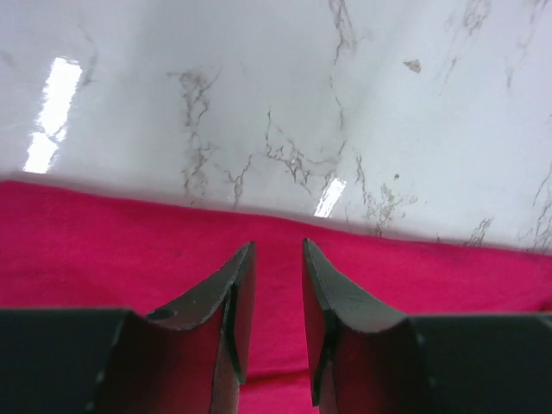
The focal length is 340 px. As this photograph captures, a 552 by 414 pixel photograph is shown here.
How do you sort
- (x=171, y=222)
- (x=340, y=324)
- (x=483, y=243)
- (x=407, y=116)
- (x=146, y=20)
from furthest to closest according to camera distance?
(x=483, y=243) > (x=407, y=116) > (x=171, y=222) > (x=146, y=20) > (x=340, y=324)

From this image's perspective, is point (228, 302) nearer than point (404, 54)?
Yes

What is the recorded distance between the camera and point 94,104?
0.13 meters

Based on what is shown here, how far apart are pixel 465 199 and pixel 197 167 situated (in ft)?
0.62

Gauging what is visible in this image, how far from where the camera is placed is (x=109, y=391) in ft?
0.10

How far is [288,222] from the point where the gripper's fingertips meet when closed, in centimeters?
3.9

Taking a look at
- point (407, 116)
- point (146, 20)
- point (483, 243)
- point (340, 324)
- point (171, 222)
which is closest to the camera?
point (340, 324)

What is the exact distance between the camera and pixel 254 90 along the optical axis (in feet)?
0.49

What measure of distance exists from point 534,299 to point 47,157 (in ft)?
1.30

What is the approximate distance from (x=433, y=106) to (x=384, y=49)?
49 millimetres

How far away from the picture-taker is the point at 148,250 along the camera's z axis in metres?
0.16

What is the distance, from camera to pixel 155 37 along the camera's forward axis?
12.6cm

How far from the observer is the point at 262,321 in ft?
0.67

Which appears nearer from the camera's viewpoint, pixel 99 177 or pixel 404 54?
pixel 99 177

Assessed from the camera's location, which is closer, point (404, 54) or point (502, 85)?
point (404, 54)

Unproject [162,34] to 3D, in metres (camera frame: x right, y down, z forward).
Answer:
(-0.045, -0.066, 0.127)

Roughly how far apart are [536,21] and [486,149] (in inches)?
2.97

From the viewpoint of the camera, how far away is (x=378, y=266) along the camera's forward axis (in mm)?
224

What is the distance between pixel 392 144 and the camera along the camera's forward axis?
19.1 cm

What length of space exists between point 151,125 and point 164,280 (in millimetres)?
74

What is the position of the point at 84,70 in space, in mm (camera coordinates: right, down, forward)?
(-72, -51, 122)

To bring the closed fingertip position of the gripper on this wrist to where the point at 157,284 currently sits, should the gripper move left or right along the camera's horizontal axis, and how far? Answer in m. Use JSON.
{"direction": "left", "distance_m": 0.058}

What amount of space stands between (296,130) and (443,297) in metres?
0.19

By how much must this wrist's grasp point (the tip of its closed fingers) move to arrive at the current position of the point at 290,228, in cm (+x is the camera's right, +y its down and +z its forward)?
(0.7, -0.8, 3.8)

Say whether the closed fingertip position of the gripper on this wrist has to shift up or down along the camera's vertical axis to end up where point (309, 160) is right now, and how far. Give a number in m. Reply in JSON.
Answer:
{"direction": "up", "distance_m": 0.043}

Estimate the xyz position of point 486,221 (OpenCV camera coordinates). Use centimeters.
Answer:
(15.8, 1.0, 25.8)

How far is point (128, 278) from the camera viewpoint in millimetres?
157
